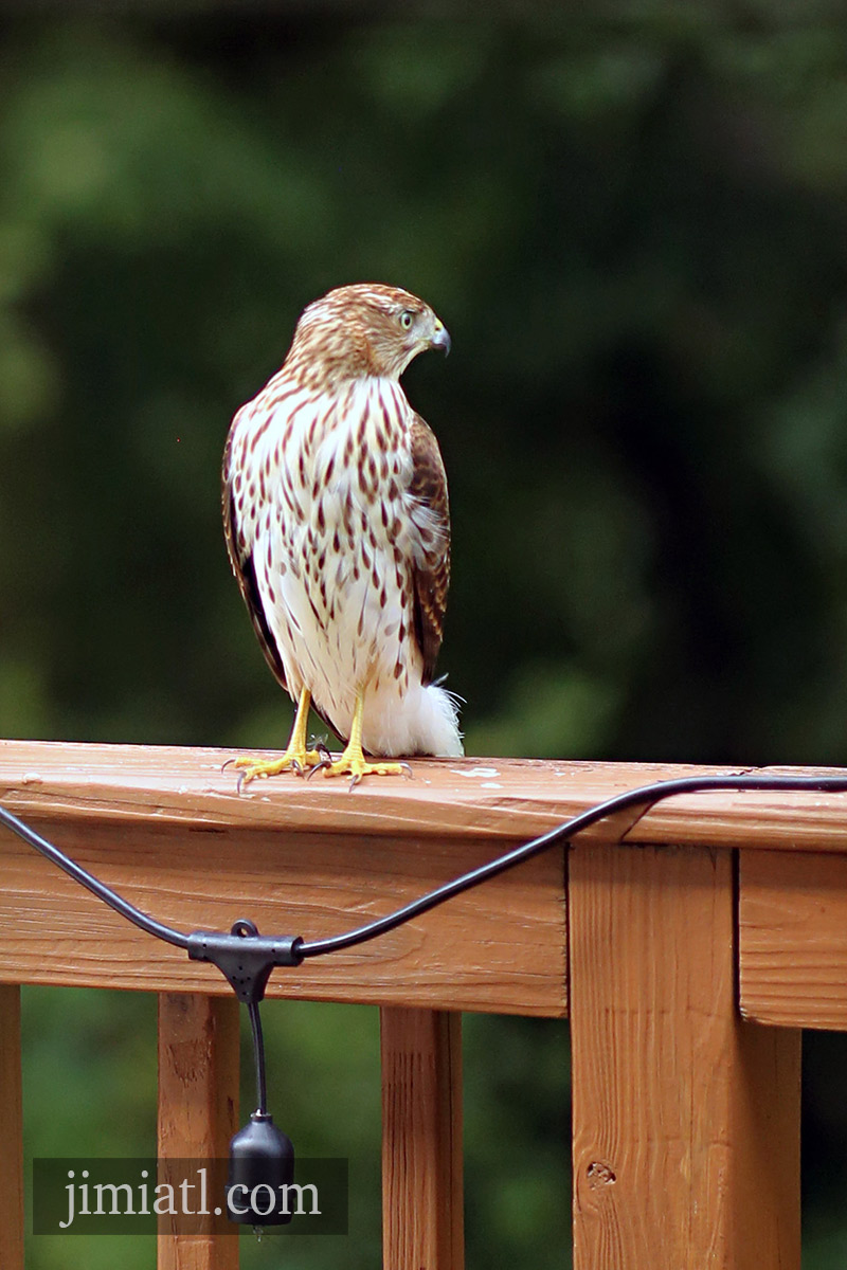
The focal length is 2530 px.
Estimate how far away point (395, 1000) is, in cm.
122.2
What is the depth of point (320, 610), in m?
1.513
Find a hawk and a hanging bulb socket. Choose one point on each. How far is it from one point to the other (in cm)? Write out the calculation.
Hawk: at (345, 534), depth ≈ 149.2 cm
Hanging bulb socket: at (259, 1174), depth ≈ 119.7 cm
Difference across the image ≈ 31.6 cm
Depth difference = 149.2 − 119.7 = 29.5 cm
Distance = √(difference across the image² + depth difference²) = √(31.6² + 29.5²) = 43.2 cm
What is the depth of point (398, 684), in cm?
156.1
